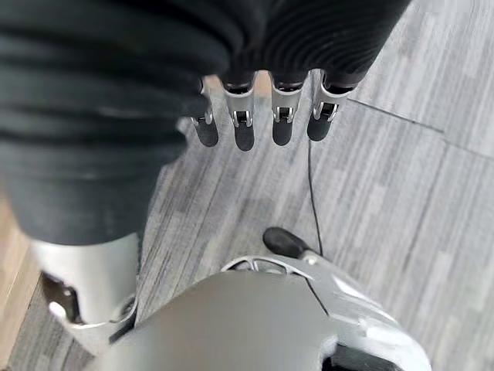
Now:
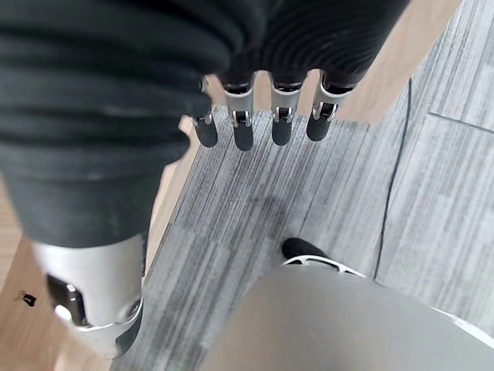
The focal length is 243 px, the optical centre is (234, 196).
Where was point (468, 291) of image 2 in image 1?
[358, 258]
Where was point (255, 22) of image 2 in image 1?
on the gripper
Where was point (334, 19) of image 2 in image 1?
on the gripper
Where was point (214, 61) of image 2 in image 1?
on the gripper
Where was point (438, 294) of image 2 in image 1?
[331, 261]
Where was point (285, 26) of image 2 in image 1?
on the gripper
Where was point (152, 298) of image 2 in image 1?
hidden
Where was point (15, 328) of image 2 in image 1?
out of view
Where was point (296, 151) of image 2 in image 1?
hidden
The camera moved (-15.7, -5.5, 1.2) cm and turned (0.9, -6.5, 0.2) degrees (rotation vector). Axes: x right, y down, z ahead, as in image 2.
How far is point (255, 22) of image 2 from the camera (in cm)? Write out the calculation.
Match in image 1: it moves with the camera, so can't triangulate
Depth ≈ 6.1 cm
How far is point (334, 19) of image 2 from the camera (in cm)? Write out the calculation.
Match in image 1: it moves with the camera, so can't triangulate
Depth ≈ 6.3 cm
